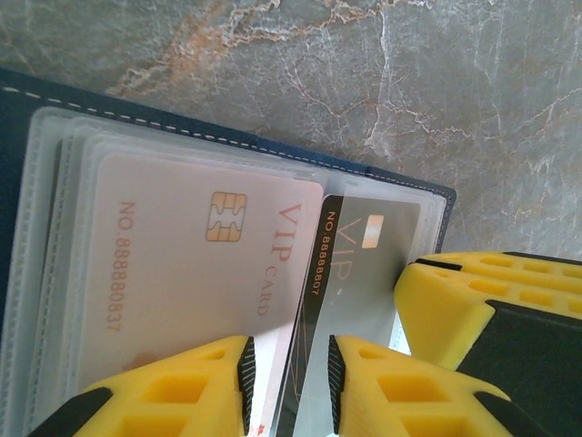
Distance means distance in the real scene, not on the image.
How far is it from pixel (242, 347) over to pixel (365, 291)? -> The distance is about 56 millimeters.
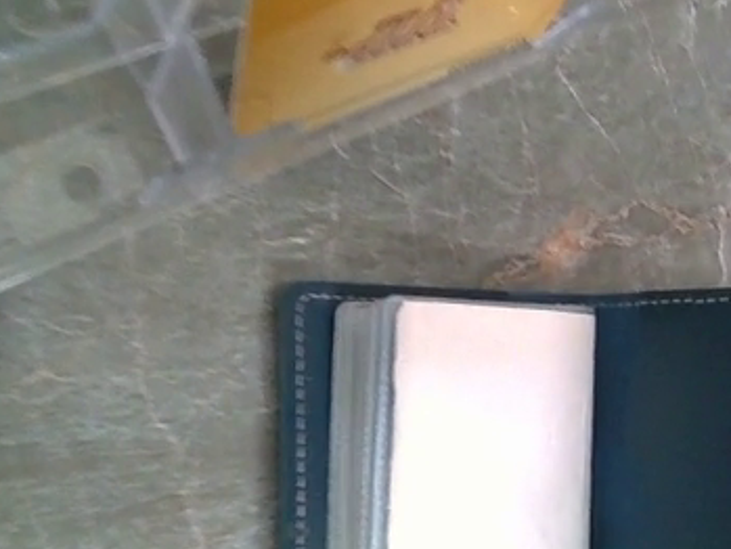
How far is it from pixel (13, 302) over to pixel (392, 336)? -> The distance is about 70 millimeters.
